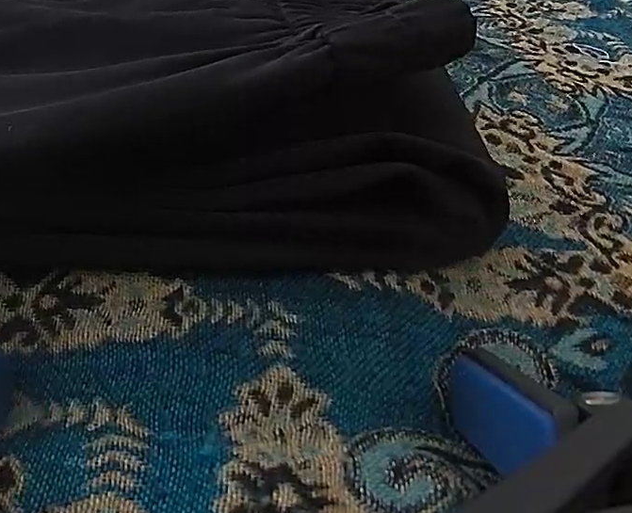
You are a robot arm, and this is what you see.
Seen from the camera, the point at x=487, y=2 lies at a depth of 35.8 centimetres.
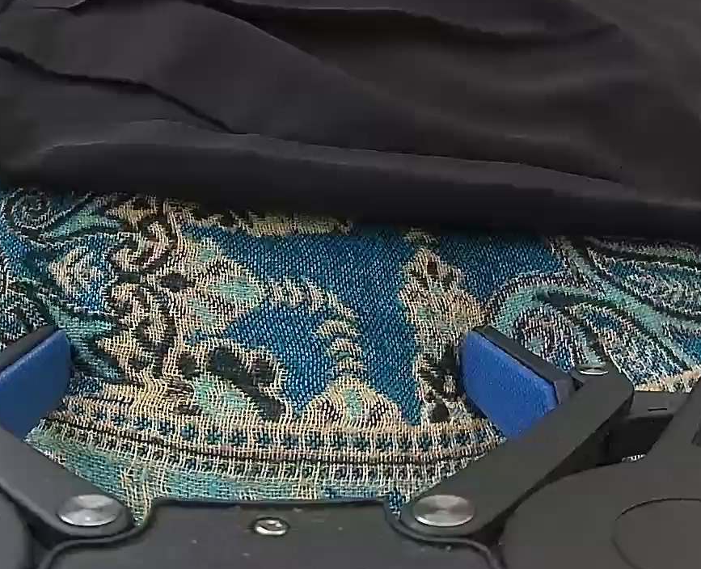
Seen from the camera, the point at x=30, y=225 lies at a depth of 16.4 centimetres.
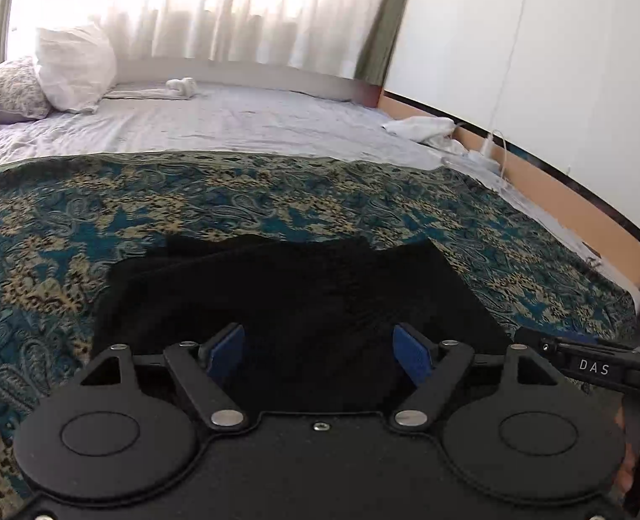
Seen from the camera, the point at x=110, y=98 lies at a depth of 90.5 centimetres.
